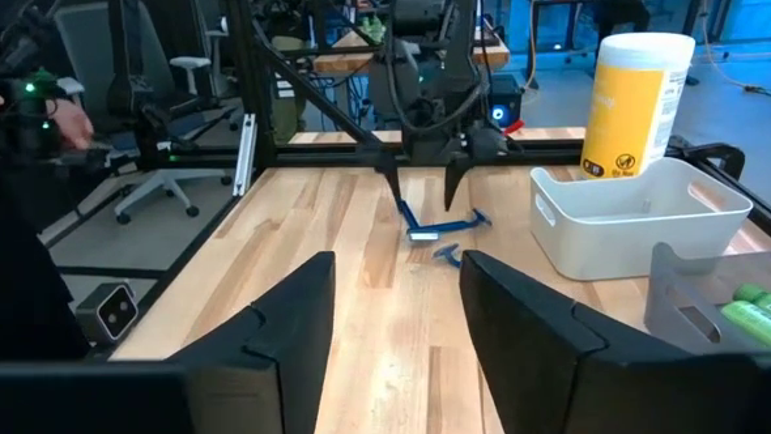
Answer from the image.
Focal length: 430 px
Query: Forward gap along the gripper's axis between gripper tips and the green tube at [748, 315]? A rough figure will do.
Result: 22 cm
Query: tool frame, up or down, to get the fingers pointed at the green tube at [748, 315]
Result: down
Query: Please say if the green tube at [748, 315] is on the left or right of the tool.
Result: right
